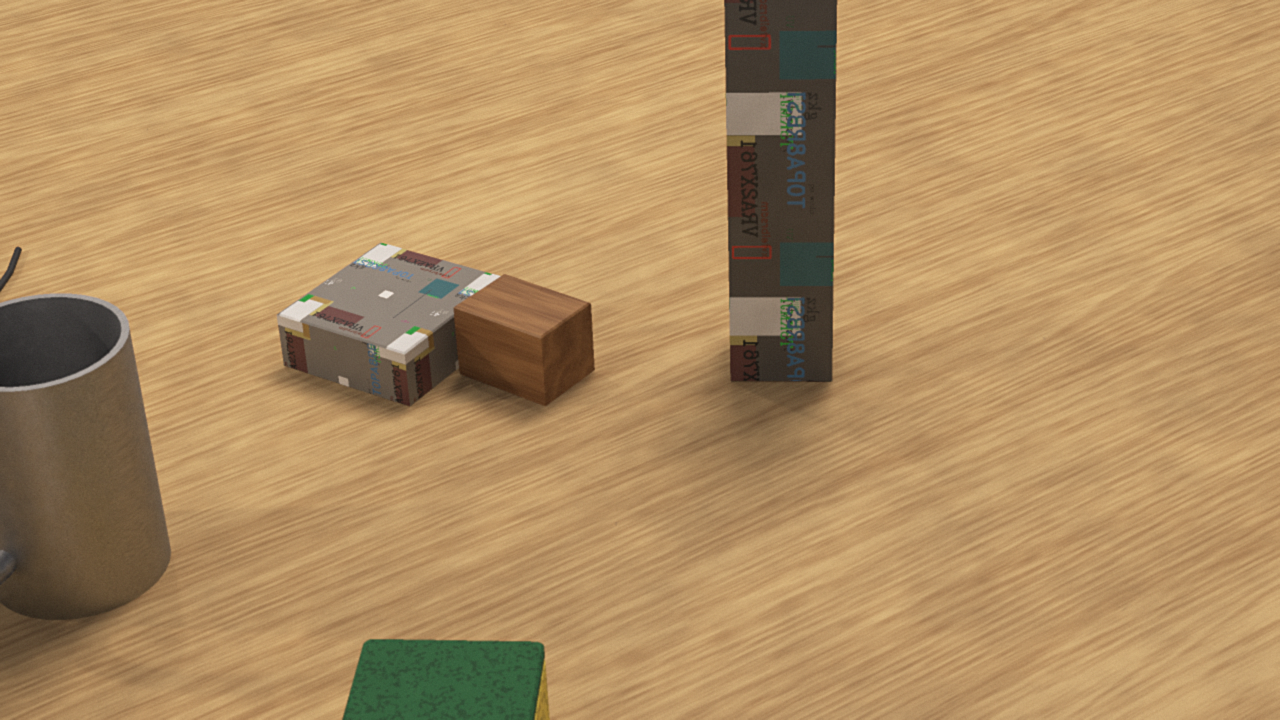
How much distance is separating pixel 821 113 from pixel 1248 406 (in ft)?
0.775

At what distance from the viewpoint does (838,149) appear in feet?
3.929

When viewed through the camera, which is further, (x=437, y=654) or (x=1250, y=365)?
(x=1250, y=365)

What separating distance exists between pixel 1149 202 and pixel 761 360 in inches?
10.62

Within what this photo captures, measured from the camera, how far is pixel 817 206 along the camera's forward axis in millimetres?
944

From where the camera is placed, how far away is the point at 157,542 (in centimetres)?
87.6

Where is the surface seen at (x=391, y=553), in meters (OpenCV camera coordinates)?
(-0.103, 0.080, 0.891)

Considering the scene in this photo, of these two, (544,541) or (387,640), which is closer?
(387,640)

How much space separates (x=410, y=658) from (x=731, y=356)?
0.272m

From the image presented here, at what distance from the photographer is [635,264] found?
1.094 m

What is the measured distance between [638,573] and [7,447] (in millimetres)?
253

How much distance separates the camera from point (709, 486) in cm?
92.4

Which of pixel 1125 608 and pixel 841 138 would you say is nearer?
pixel 1125 608

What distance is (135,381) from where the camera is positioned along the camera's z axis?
0.845m

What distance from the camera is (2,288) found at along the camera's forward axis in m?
1.093

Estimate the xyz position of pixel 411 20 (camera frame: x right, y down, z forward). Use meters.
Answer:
(-0.147, -0.218, 1.378)

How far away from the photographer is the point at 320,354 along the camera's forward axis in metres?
1.002
